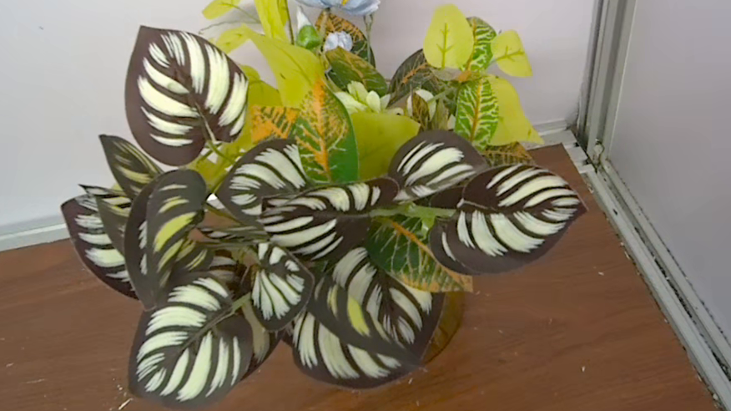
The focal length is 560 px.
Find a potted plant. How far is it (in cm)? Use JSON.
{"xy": [306, 210], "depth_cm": 22.5}
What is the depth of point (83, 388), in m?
0.476
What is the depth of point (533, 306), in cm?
49.1
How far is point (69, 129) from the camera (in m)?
0.561
